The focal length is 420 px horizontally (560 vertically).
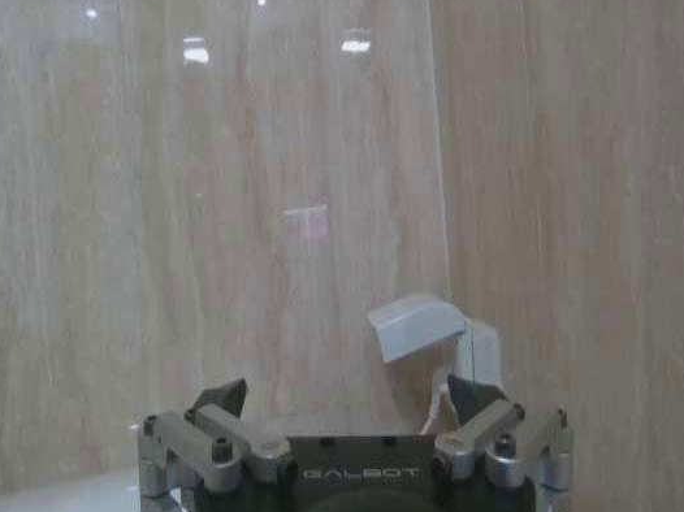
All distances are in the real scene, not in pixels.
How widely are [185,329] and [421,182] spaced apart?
0.396 m

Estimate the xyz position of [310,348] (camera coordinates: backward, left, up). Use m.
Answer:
(-0.628, 0.048, -0.104)

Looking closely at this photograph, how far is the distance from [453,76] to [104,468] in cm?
68.5

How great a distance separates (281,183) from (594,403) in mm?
452

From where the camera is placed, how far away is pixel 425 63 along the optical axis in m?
0.677

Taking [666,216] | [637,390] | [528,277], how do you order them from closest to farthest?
[666,216], [637,390], [528,277]

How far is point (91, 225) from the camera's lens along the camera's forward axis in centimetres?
61.2

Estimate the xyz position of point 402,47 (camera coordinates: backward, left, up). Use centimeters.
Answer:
(-67.5, -9.6, 24.9)

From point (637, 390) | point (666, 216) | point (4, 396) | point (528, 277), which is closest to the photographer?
point (666, 216)

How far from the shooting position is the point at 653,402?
344mm

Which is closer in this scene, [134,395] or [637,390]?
[637,390]

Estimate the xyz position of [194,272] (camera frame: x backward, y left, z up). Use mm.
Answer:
(-622, 220, -18)

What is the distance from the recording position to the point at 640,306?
35.0 centimetres

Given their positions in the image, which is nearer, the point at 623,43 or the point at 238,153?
the point at 623,43

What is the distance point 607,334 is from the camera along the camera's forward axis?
39.0cm

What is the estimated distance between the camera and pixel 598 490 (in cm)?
41.8

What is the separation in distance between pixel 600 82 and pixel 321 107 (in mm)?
386

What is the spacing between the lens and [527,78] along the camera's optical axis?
484 mm

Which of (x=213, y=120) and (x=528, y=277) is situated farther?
(x=213, y=120)

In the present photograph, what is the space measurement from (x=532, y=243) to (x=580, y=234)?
3.40 inches

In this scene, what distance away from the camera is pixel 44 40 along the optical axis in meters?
0.616

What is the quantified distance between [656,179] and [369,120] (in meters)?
0.407

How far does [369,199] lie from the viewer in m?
0.652
